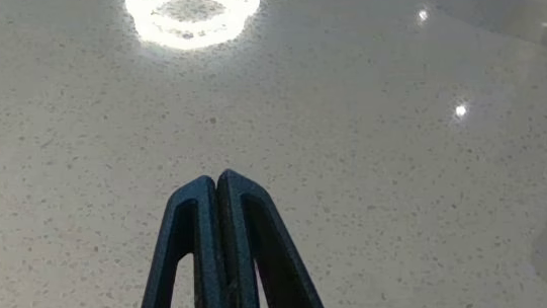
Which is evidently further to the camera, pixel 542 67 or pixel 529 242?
pixel 542 67

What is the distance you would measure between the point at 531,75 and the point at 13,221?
404 mm

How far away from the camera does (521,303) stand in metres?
0.383

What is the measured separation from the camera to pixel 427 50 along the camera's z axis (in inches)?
21.95

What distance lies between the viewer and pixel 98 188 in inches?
16.20

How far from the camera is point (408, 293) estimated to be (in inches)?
14.90

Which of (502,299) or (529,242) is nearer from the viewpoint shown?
(502,299)

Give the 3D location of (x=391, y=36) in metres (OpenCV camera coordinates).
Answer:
(0.093, -0.094, 0.568)

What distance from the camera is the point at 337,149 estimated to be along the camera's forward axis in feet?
1.512

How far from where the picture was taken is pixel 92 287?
356 millimetres

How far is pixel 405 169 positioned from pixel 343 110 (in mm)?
68

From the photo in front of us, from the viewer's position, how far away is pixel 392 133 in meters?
0.479

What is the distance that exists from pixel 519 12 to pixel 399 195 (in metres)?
0.263

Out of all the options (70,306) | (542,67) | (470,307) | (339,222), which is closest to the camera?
(70,306)

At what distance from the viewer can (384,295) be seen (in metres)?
0.375

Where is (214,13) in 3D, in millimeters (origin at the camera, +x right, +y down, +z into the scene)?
(-54, -119, 573)

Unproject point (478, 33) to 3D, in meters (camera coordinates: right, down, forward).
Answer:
(0.165, -0.096, 0.580)

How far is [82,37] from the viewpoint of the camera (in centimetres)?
53.3

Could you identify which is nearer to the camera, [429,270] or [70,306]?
[70,306]

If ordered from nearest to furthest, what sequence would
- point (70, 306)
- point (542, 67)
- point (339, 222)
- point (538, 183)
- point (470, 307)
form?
point (70, 306) < point (470, 307) < point (339, 222) < point (538, 183) < point (542, 67)

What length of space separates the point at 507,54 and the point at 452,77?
0.060 metres

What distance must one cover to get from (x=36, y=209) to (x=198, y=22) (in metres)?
0.238

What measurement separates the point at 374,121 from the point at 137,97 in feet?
0.572
